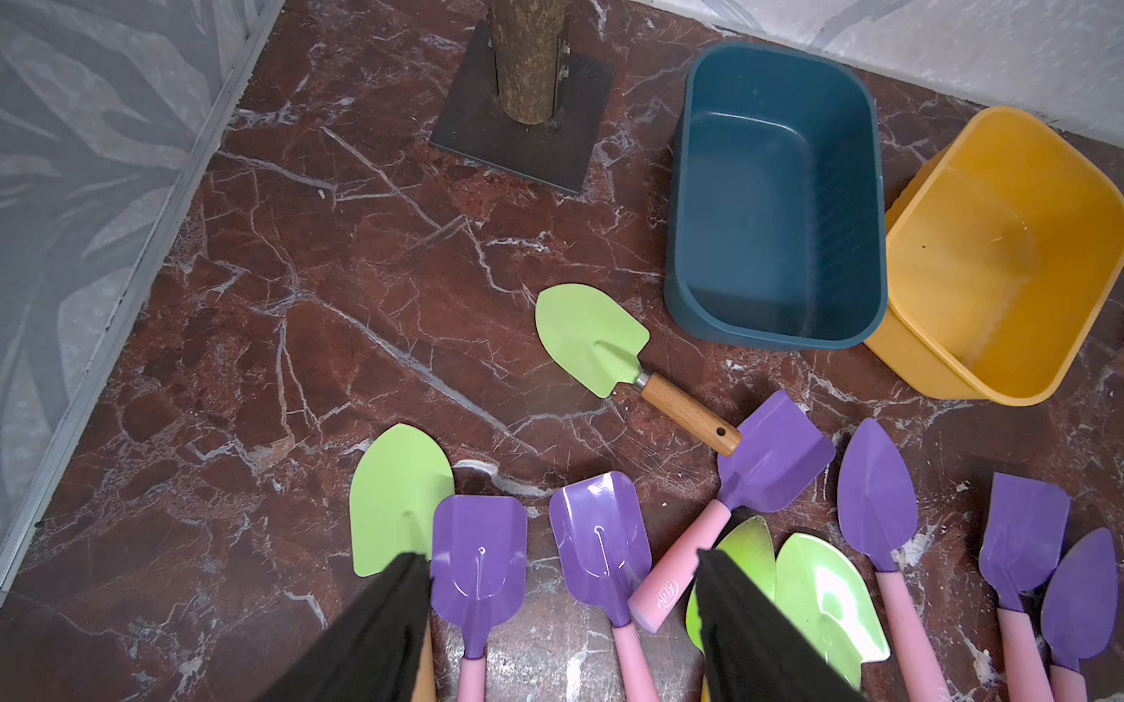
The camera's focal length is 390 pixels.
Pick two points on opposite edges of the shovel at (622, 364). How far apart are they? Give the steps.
Real size ≈ 19.3 cm
Endpoints: (540, 293), (729, 455)
Apparent size = √((729 − 540)² + (455 − 293)²) = 249 px
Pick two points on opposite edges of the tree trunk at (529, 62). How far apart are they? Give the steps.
Real size ≈ 5.0 cm
Endpoints: (496, 62), (557, 62)
Apparent size = 557 − 496 = 61 px
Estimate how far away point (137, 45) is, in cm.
32.7
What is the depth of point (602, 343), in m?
0.336
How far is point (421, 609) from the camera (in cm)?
9.3
